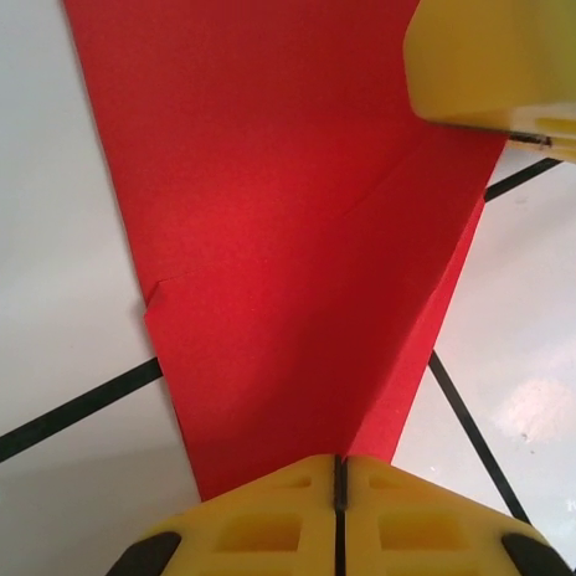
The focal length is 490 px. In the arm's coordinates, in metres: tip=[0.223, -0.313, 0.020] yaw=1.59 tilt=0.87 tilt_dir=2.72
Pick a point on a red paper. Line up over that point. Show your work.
Red paper: at (302, 216)
Spot straight below the gripper: (313, 476)
Error right in the picture ≈ -0.005 m
Error up in the picture ≈ 0.059 m
Picture right, in the arm's axes = (cos(yaw), sin(yaw)) = (cos(1.59), sin(1.59)) = (-0.019, 1.000)
Picture up, in the arm's axes = (-sin(yaw), cos(yaw)) = (-1.000, -0.019)
Move = error right × picture right + error up × picture up = -0.005 × (-0.019, 1.000) + 0.059 × (-1.000, -0.019) = (-0.059, -0.006) m
New position = tip + move = (0.223, -0.313) + (-0.059, -0.006) = (0.164, -0.319) m
Distance to move = √((-0.059)² + (-0.006)²) = 0.059 m
Lined up before the move (within 0.02 m)? 0.059 ≥ 0.02, so no
